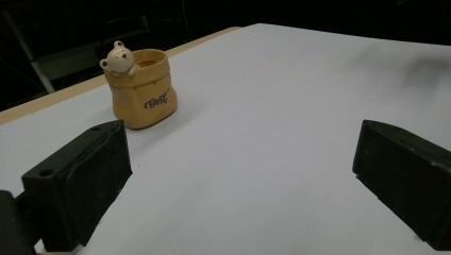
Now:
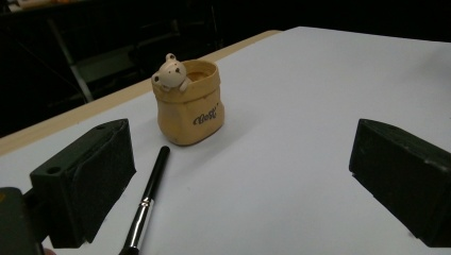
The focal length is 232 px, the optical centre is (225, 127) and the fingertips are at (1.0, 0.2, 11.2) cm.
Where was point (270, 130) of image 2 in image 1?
[218, 113]
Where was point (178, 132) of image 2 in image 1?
[130, 115]
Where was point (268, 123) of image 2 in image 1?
[217, 108]
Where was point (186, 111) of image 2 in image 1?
[136, 95]
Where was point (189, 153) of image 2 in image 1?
[141, 136]
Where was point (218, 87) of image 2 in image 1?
[168, 73]
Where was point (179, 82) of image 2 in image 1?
[127, 67]
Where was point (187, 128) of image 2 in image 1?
[139, 111]
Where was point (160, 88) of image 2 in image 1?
[110, 74]
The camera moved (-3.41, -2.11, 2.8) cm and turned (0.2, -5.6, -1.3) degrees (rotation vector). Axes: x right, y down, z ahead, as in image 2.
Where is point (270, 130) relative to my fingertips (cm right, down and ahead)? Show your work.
Match in image 1: (218, 113)
Lens distortion: small
With the camera's turn undone = (218, 113) rotated by (-0.2, 5.6, 1.3) degrees = (241, 114)
Shift in x = 241 - 270 = -29 px
Pixels from centre = 241 - 225 = 16 px
Depth = (focal length * move right - pixels from centre * move ahead) / shift = (232 * (-3.41) - 16 * 2.8) / (-29) = (-791.12 - 44.8) / (-29) = -835.92 / (-29) = 28.8 cm
Right of the camera = (x - centre x) * depth / focal length = (270 - 225) * 28.8 / 232 = 5.6 cm
Down from the camera = (y - centre y) * depth / focal length = (130 - 127) * 28.8 / 232 = 0.4 cm
From the fingertips = (right, down, depth) - fingertips = (5.6, 0.4, 28.8) - (1.0, 0.2, 11.2) = (4.6, 0.2, 17.6) cm
Between the fingers? no
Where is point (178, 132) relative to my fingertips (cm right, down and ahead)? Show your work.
Match in image 1: (130, 115)
Lens distortion: small
With the camera's turn undone = (130, 115) rotated by (-0.2, 5.6, 1.3) degrees = (156, 114)
Shift in x = 156 - 178 = -22 px
Pixels from centre = 156 - 225 = -69 px
Depth = (focal length * move right - pixels from centre * move ahead) / shift = (232 * (-3.41) - (-69) * 2.8) / (-22) = (-791.12 - (-193.2)) / (-22) = -597.92 / (-22) = 27.2 cm
Right of the camera = (x - centre x) * depth / focal length = (178 - 225) * 27.2 / 232 = -5.5 cm
Down from the camera = (y - centre y) * depth / focal length = (132 - 127) * 27.2 / 232 = 0.6 cm
From the fingertips = (right, down, depth) - fingertips = (-5.5, 0.6, 27.2) - (1.0, 0.2, 11.2) = (-6.5, 0.4, 16.0) cm
Between the fingers? no
